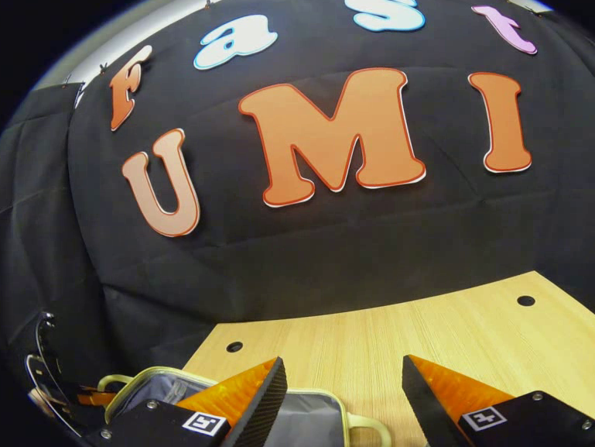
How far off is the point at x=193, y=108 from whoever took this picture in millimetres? The camera sees the point at x=193, y=108 at a depth of 498 mm.
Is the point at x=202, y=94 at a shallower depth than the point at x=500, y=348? No
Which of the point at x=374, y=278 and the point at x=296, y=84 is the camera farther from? Of the point at x=374, y=278 and the point at x=296, y=84, the more remote from the camera is the point at x=374, y=278.
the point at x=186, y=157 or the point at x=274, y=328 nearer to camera Of the point at x=186, y=157 and the point at x=274, y=328, the lower depth value goes to the point at x=186, y=157.
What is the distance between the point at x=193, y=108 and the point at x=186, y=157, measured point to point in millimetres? The real-world distance between the point at x=193, y=108 and the point at x=186, y=157 is approximately 136 mm.
